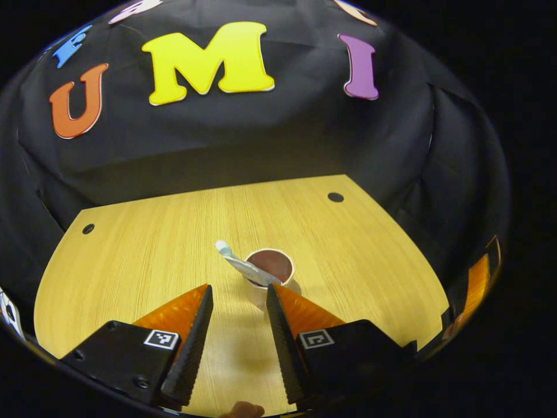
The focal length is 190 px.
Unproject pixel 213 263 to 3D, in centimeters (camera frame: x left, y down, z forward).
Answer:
(9.8, 9.8, 26.5)

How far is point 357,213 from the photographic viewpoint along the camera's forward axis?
15.53 inches

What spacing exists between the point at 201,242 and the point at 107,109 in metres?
0.384

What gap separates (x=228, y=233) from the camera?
0.319 metres

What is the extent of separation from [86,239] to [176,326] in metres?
0.433

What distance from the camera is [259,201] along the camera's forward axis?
0.410 metres

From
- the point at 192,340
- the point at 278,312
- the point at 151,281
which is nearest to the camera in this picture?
the point at 192,340

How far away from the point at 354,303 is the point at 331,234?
0.486 ft

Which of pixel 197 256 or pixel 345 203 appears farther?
pixel 345 203

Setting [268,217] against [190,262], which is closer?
[190,262]

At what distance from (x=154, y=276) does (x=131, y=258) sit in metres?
0.072

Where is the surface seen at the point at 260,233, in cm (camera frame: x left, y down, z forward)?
(3.0, 4.9, 32.3)

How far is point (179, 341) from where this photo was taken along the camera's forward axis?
49 millimetres

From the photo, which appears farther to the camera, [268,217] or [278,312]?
[268,217]

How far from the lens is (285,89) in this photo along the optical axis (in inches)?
13.14

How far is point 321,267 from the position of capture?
0.886 ft

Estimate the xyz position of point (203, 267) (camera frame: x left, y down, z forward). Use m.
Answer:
(0.112, 0.104, 0.256)

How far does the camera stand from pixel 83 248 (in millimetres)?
228

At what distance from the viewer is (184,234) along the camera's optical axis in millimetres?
308

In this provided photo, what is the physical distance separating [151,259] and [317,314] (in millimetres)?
291

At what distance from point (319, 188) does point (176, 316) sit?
0.446 metres

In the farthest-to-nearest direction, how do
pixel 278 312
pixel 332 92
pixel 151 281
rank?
pixel 332 92 > pixel 151 281 > pixel 278 312

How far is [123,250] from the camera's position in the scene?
25.3 centimetres
